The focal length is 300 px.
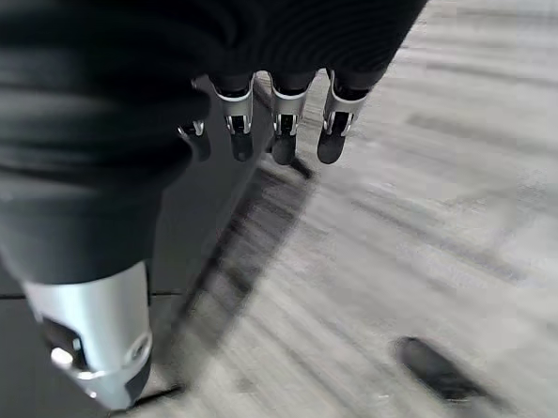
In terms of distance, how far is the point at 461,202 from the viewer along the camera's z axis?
59.6cm

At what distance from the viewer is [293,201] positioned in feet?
2.52

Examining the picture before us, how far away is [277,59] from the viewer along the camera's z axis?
7.3 centimetres

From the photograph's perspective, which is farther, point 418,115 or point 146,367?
point 418,115

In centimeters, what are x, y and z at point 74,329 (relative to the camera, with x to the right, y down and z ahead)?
(-4.2, 2.5, 5.8)

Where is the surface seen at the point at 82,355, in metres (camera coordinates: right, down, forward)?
(-0.043, 0.032, 0.061)

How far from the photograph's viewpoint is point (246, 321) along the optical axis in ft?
2.41

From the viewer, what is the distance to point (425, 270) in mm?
588

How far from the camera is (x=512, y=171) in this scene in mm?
574

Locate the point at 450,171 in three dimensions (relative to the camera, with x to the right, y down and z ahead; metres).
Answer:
(0.339, -0.073, 0.621)

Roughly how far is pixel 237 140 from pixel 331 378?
0.59 meters

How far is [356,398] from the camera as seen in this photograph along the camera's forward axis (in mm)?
574

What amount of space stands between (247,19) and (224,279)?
795 mm

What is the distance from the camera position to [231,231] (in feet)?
2.75

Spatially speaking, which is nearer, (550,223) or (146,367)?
(146,367)

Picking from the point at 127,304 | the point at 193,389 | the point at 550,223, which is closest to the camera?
the point at 127,304

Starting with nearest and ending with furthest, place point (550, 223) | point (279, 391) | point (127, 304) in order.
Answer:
point (127, 304)
point (550, 223)
point (279, 391)

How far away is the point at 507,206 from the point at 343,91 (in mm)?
584

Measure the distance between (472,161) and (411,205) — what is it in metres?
0.13

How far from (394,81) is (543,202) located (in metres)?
0.39

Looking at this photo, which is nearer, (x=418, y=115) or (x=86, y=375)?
(x=86, y=375)

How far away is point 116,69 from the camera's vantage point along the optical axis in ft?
0.15

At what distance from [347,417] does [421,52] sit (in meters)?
0.80
